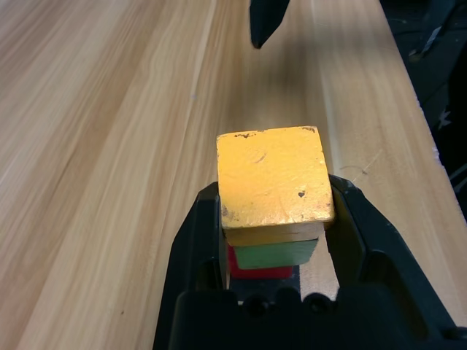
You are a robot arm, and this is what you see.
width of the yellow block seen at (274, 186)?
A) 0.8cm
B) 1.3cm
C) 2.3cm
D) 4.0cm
D
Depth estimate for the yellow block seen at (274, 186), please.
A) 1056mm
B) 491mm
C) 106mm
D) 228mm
C
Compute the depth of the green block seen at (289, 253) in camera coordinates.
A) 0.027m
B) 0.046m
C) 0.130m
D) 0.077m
C
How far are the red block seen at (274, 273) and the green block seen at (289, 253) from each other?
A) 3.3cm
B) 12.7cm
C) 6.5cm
C
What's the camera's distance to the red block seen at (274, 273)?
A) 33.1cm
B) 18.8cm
B
